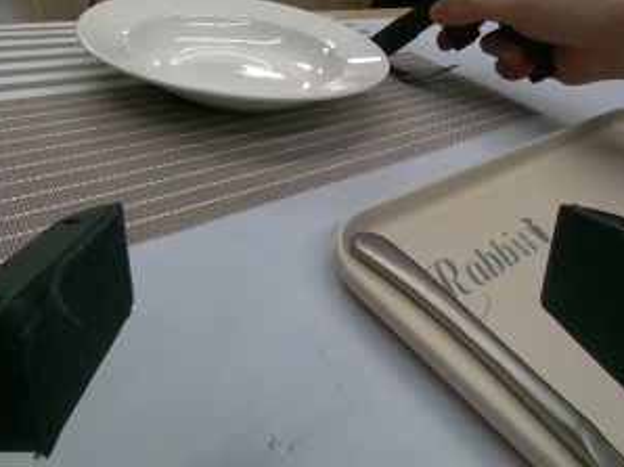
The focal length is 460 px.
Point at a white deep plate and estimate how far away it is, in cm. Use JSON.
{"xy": [248, 53], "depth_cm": 37.2}
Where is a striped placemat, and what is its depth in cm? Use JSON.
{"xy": [7, 137], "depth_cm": 23.8}
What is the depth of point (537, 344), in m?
0.178
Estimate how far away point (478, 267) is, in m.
0.209
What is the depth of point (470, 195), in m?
0.257
